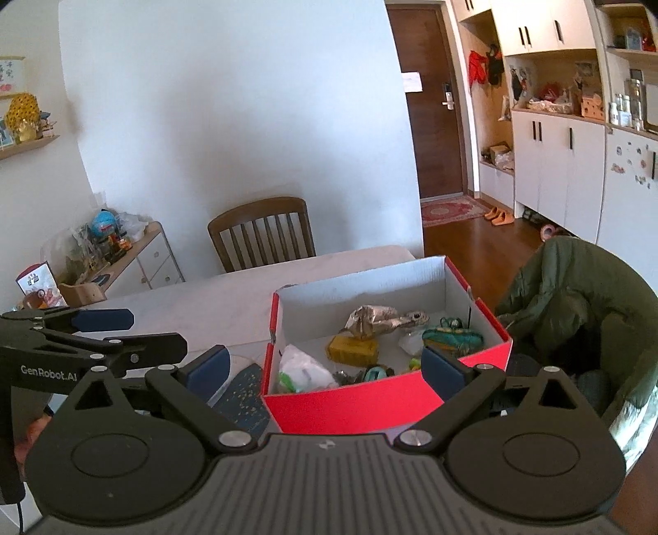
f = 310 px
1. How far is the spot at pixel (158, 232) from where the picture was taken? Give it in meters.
roughly 1.35 meters
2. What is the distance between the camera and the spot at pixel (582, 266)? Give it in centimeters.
roughly 51 centimeters
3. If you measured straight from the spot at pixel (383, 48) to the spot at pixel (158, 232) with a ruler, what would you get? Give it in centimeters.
roughly 136 centimeters
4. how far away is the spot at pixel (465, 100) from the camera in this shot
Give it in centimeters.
roughly 240 centimeters
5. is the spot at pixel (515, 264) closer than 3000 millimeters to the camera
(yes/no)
yes
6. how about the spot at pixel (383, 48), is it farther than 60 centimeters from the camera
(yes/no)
yes
